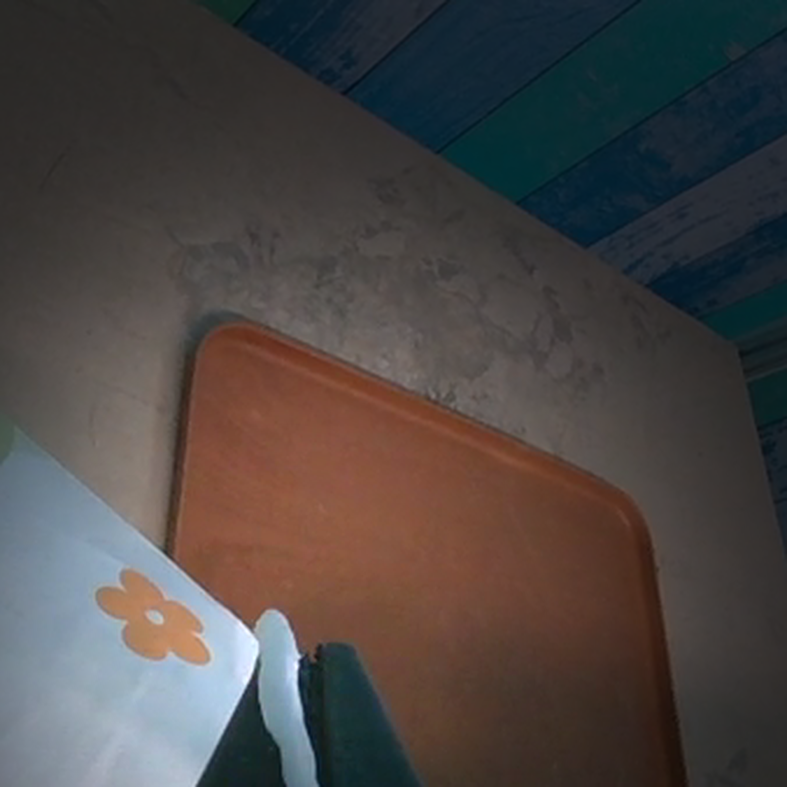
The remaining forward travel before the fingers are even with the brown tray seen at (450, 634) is 29.8 cm.
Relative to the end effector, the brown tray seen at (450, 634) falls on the right.
